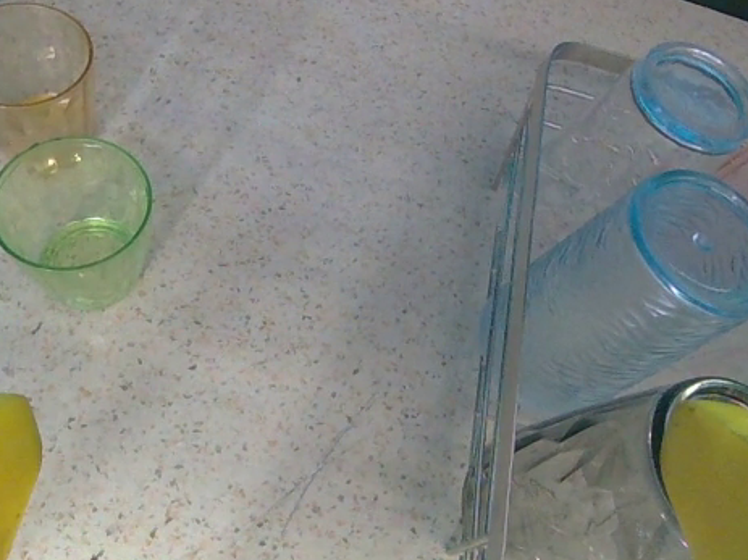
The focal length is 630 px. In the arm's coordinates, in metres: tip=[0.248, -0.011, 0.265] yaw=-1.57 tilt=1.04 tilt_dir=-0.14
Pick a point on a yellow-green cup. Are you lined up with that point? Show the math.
Yellow-green cup: pixel (71, 217)
Where the gripper would land if it went straight down: (231, 537)
Error right in the image ≈ -0.108 m
Error up in the image ≈ 0.161 m
Image right, in the arm's axes = (cos(yaw), sin(yaw)) = (cos(-1.57), sin(-1.57)) = (0.001, -1.000)
Image up, in the arm's axes = (-sin(yaw), cos(yaw)) = (1.000, 0.001)
Move = error right × image right + error up × image up = -0.108 × (0.001, -1.000) + 0.161 × (1.000, 0.001) = (0.161, 0.108) m
New position = tip + move = (0.248, -0.011) + (0.161, 0.108) = (0.409, 0.097) m
Length of the move = √(0.161² + 0.108²) = 0.194 m
Lined up (within 0.02 m)? 0.194 ≥ 0.02, so no
